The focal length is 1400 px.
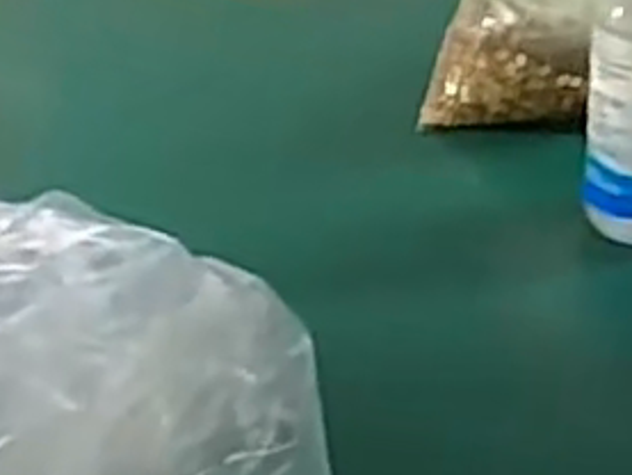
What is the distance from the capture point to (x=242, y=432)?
584 millimetres

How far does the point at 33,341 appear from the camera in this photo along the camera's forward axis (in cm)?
62.6

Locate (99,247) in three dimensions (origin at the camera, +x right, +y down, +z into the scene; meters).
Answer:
(-0.111, 0.006, 0.755)

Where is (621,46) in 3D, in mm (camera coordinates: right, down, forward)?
(159, -99, 719)

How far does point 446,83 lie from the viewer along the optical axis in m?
0.91

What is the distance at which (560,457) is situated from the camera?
2.505 ft

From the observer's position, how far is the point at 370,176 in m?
0.95

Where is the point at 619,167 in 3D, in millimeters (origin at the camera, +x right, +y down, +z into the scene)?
(165, -38, 752)

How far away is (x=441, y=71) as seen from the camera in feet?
3.02

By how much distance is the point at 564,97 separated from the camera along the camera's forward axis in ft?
2.93

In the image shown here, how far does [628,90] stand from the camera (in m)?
0.73

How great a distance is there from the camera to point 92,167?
1.00m
